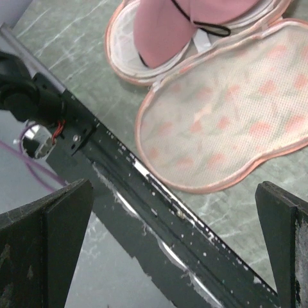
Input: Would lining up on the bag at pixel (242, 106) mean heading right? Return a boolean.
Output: true
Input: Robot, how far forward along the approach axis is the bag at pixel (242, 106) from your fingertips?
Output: 0.233 m ahead.
